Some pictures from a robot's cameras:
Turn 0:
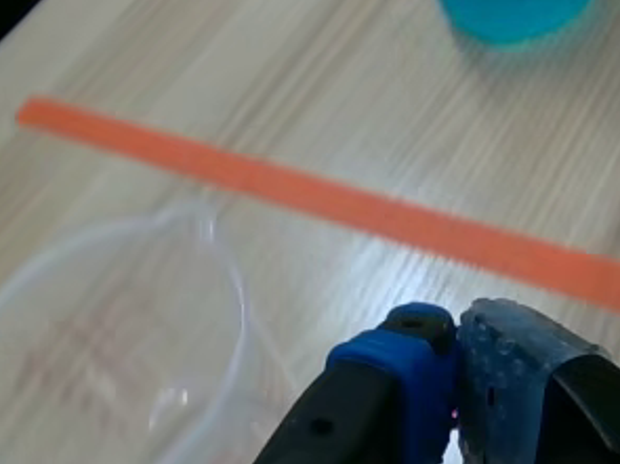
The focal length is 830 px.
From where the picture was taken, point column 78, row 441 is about 327mm away.
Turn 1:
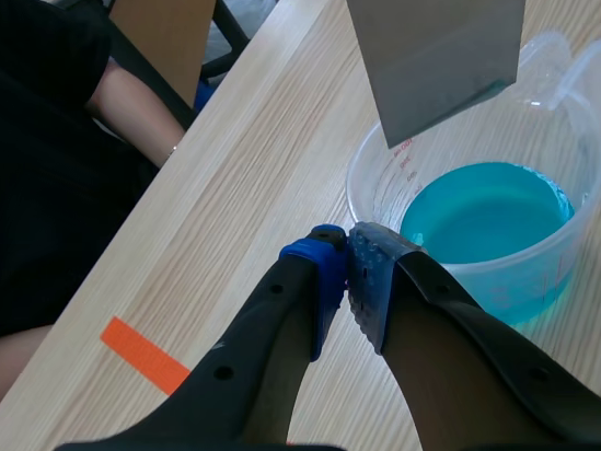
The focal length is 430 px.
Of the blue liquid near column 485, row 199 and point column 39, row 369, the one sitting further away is point column 39, row 369.
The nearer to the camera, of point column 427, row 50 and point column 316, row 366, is point column 427, row 50.
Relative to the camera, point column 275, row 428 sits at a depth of 79mm.
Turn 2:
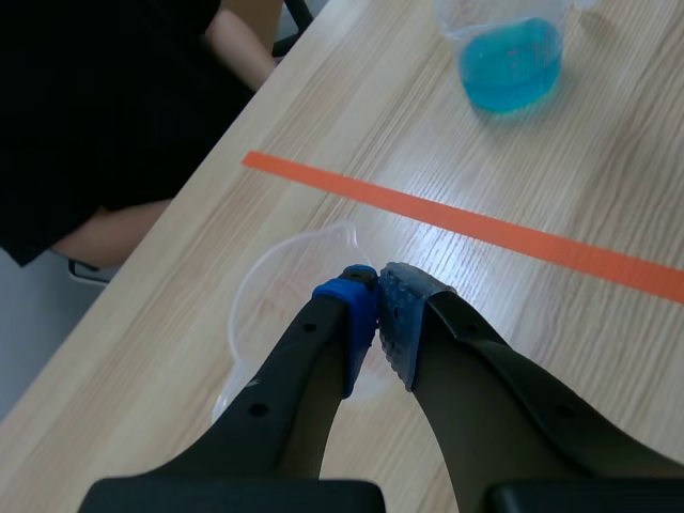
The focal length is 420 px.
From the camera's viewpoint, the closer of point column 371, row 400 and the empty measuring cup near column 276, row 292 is point column 371, row 400.
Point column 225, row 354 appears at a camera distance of 348mm.
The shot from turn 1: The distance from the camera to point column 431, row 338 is 86mm.
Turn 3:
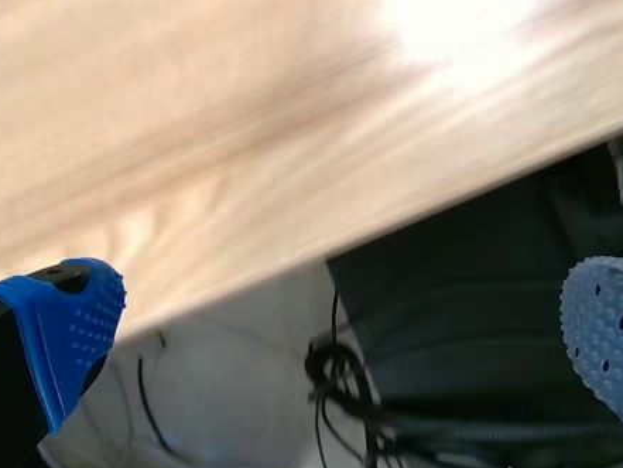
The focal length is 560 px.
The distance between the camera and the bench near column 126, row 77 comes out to 186mm.
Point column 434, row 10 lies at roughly 176mm from the camera.
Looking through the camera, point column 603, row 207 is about 373mm away.
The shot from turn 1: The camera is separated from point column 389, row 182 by 204mm.
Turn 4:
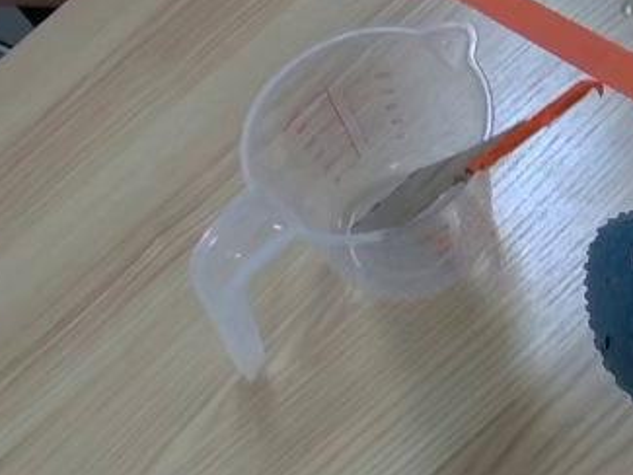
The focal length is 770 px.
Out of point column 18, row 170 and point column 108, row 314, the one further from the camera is point column 18, row 170.
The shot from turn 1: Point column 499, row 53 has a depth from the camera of 116mm.
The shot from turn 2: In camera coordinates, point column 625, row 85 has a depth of 311mm.
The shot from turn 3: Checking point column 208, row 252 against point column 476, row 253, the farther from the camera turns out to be point column 476, row 253.
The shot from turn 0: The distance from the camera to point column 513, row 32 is 371mm.
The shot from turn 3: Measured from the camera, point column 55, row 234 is 182mm away.
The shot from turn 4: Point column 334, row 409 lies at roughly 327mm from the camera.
